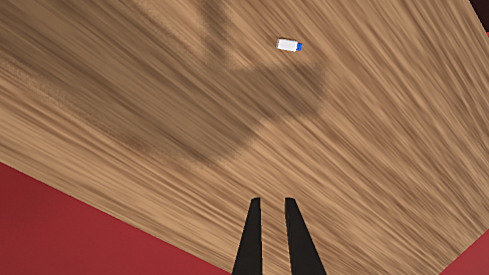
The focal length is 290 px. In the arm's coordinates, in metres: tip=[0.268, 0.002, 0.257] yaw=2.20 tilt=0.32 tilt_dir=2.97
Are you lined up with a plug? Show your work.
Plug: pixel (288, 45)
Going straight down, the gripper lands at: (221, 95)
Gap right in the picture ≈ 0.079 m
Gap up in the picture ≈ 0.056 m
Picture right, in the arm's axes = (cos(yaw), sin(yaw)) = (cos(2.20), sin(2.20)) = (-0.589, 0.808)
Picture up, in the arm's axes = (-sin(yaw), cos(yaw)) = (-0.808, -0.589)
Move = gap right × picture right + gap up × picture up = 0.079 × (-0.589, 0.808) + 0.056 × (-0.808, -0.589) = (-0.092, 0.031) m
Goal = tip + move = (0.268, 0.002) + (-0.092, 0.031) = (0.176, 0.033) m
Distance to move = √((-0.092)² + 0.031²) = 0.097 m
Lined up (within 0.02 m)? 0.097 ≥ 0.02, so no
